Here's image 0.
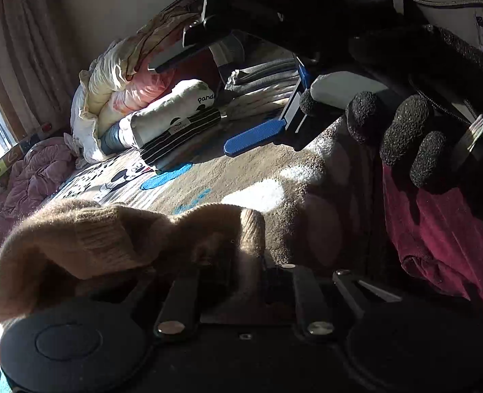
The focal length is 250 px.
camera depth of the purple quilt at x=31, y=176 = 119.1 cm.
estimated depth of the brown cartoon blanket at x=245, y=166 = 36.7 cm.
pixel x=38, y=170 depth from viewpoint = 116.4 cm.
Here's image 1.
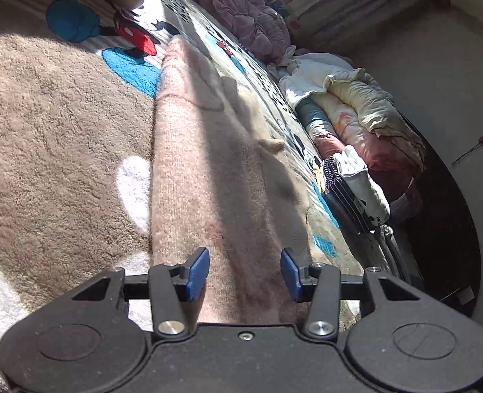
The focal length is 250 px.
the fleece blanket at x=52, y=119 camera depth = 13.0 cm.
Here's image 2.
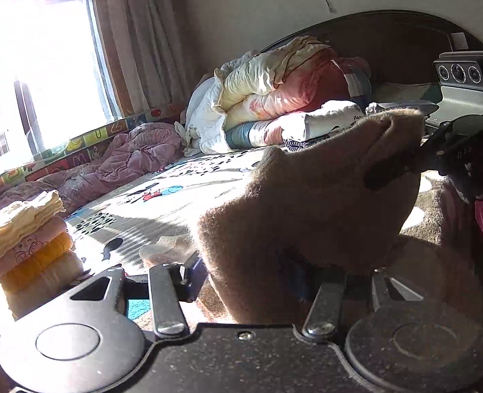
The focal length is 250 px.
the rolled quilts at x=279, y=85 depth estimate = 88.7 cm.
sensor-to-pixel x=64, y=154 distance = 143.1 cm.
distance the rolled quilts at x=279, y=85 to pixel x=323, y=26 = 66.7 cm.
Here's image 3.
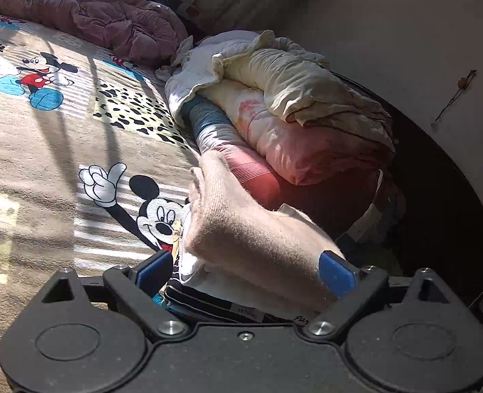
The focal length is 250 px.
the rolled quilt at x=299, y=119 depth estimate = 52.5 cm.
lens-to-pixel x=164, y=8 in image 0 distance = 111.5 cm.
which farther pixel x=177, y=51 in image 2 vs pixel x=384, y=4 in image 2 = Pixel x=177, y=51 in image 2.
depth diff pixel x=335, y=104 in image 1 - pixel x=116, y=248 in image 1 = 90.0 cm.
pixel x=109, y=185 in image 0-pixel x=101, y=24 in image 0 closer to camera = Pixel x=109, y=185 in image 0.
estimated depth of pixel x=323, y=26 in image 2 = 113.7 cm.
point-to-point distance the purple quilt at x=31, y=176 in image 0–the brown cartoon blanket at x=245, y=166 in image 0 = 157.6 cm.
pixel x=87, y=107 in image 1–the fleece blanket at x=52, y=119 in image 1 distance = 3.7 cm.
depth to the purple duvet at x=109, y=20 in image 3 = 89.7 cm.
